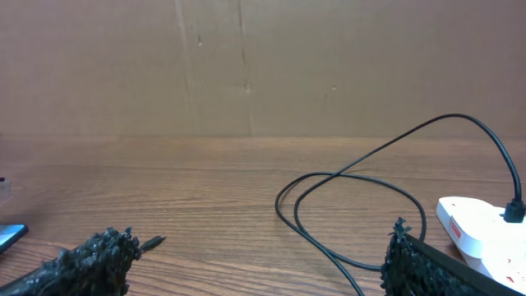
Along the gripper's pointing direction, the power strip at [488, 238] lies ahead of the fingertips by 0.125 metres.
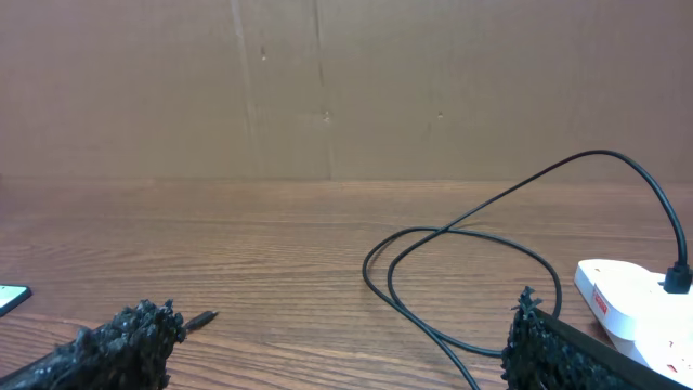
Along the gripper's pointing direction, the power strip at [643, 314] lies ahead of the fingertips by 0.125 metres.
